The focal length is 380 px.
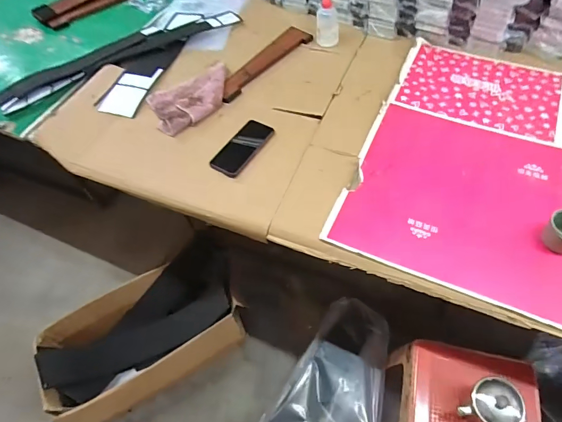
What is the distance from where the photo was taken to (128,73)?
110.1 cm

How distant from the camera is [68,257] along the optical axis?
5.454 feet

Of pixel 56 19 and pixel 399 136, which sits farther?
pixel 56 19

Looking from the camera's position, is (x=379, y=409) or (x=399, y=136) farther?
(x=379, y=409)

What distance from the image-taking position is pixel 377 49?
3.387 feet

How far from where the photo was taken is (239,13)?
1.242 metres

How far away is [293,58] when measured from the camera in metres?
1.053

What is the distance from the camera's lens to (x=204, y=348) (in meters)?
1.101

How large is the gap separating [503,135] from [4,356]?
1.762 meters

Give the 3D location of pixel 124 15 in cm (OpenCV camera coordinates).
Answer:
(-53.5, -67.5, 134.8)

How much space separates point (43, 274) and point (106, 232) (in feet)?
0.942

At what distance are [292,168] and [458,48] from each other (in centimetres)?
61.1

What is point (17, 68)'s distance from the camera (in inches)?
50.13

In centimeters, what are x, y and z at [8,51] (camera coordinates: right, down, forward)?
(-89.4, -52.5, 131.6)

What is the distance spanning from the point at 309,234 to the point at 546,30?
2.630 feet

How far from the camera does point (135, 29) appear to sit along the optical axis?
130.8cm

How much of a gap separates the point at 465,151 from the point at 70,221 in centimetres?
178.2

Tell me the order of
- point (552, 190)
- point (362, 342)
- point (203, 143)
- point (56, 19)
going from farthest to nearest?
point (56, 19)
point (362, 342)
point (203, 143)
point (552, 190)

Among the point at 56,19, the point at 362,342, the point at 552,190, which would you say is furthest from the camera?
the point at 56,19

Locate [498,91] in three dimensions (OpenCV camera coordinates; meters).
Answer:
(0.544, -0.299, 0.910)

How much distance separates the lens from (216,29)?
1.197m

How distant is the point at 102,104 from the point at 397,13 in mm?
834

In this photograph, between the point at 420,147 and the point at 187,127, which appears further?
the point at 187,127
